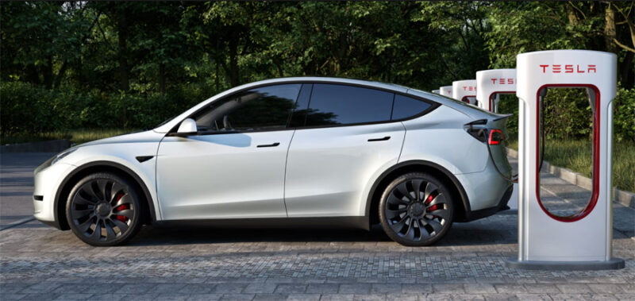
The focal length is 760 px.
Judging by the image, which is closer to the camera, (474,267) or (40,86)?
(474,267)

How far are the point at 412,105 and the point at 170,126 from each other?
2.31 meters

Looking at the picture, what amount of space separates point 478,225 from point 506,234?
604mm

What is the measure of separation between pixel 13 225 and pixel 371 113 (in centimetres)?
446

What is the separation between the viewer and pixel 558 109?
71.3 ft

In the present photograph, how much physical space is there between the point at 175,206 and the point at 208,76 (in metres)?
42.1

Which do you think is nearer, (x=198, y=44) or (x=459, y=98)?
(x=459, y=98)

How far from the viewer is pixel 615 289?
536 cm

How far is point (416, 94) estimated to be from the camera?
7188 millimetres

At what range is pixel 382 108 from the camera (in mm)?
7133

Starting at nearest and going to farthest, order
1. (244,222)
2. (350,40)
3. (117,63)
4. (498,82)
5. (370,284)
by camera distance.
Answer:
(370,284) < (244,222) < (498,82) < (350,40) < (117,63)

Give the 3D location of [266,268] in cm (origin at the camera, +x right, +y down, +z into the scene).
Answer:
(-42, 97, 621)

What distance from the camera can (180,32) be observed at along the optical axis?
3491 cm

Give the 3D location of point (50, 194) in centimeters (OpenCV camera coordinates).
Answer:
(-257, 43, 729)

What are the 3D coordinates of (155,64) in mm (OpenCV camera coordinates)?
(-7806, -4143, 36531)

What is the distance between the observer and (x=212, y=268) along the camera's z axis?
624 cm

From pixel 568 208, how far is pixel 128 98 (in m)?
25.5

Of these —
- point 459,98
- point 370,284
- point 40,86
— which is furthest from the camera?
point 40,86

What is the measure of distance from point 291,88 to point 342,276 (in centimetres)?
218

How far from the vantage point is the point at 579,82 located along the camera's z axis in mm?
5996

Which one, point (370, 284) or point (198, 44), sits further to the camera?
point (198, 44)

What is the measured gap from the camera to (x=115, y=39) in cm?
4562

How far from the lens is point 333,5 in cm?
2900
